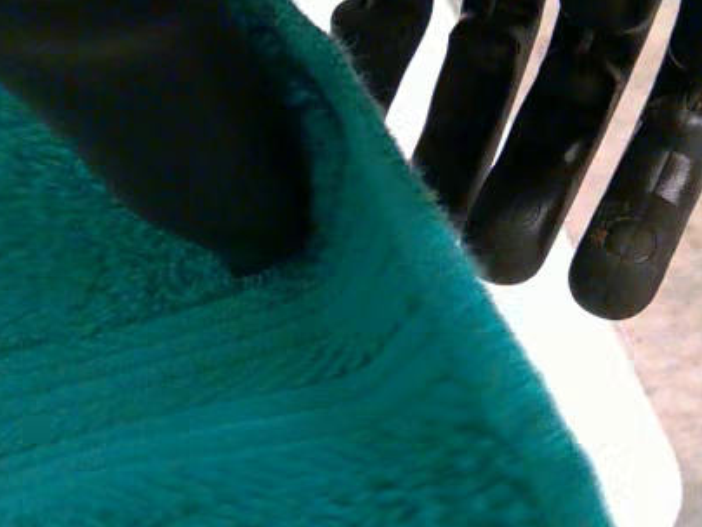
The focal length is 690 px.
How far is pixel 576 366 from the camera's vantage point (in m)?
0.579

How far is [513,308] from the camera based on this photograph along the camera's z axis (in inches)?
21.44

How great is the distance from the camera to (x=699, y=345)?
2.000 ft

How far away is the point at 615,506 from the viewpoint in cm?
54.1

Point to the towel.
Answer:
(204,513)

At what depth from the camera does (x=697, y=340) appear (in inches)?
24.00

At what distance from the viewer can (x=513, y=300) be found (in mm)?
550

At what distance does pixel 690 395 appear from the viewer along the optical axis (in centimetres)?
62.5
